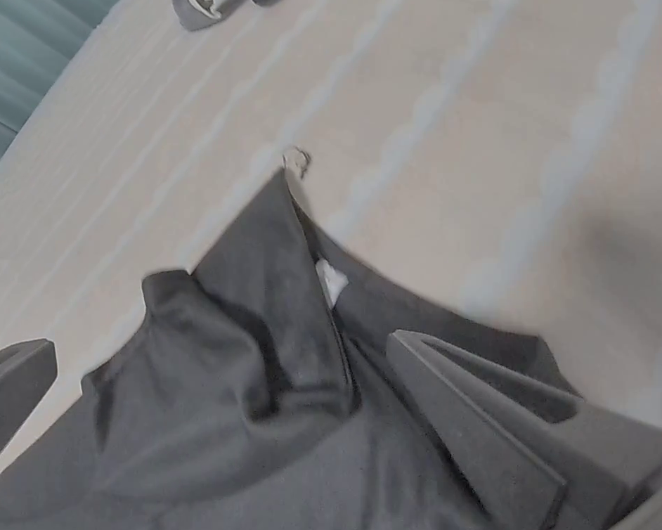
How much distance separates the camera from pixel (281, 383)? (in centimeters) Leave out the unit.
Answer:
18.0
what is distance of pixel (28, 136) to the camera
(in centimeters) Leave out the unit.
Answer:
75.9
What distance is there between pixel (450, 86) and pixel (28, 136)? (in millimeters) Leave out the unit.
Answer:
1117
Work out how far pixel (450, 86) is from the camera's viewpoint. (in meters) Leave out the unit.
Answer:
0.185
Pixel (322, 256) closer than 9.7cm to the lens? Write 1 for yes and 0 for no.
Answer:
0
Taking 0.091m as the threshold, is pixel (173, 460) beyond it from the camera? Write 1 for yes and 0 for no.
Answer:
1
